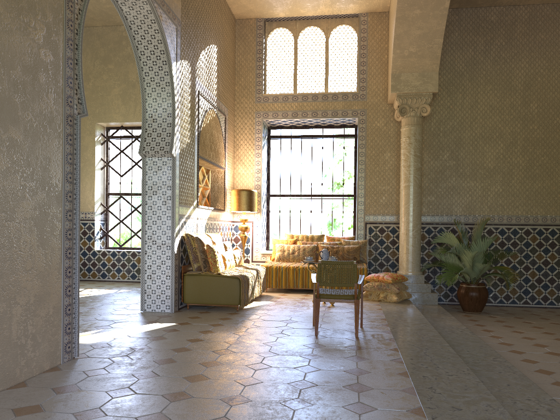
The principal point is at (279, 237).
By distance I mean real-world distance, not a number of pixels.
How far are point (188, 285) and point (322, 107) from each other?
7.07 meters

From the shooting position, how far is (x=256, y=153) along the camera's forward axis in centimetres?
1446

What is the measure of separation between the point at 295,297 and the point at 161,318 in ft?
13.4

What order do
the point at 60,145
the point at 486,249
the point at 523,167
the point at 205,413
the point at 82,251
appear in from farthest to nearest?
the point at 82,251, the point at 523,167, the point at 486,249, the point at 60,145, the point at 205,413

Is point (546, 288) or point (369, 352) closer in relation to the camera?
point (369, 352)

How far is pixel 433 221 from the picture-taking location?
13745 millimetres

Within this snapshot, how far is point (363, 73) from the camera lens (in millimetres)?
13975

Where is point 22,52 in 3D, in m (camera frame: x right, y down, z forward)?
(-2.74, -1.96, 5.15)

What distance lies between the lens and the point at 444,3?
11.3 metres

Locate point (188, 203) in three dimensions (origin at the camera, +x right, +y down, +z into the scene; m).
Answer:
(-1.98, -0.74, 10.54)

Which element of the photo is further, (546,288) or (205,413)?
(546,288)

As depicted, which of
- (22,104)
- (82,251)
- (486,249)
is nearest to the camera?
(22,104)

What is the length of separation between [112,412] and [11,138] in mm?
2955

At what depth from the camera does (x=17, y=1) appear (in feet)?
16.6

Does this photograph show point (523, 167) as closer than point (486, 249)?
No

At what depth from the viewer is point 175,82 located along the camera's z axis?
9.65m

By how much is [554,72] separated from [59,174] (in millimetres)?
13135

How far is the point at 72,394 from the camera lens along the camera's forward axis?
486cm

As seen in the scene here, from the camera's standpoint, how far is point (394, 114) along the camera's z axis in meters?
13.9

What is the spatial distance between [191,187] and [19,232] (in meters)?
5.72

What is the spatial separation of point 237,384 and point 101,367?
177 centimetres

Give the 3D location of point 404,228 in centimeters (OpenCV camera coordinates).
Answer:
(336, -22, 1302)

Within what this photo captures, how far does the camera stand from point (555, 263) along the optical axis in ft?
43.6
